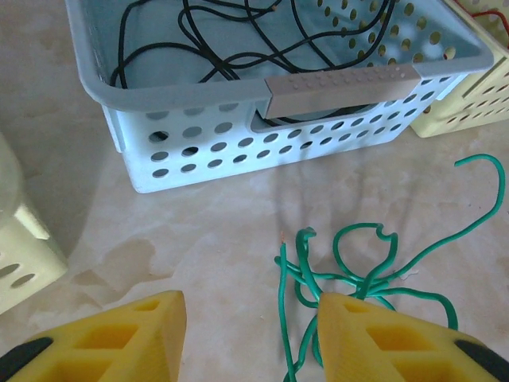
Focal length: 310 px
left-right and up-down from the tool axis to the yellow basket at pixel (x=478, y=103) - right: 16.2 cm; up: 3.3 cm
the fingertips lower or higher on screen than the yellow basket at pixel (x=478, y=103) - lower
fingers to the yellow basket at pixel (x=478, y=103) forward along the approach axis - 15.9 cm
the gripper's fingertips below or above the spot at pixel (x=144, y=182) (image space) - below
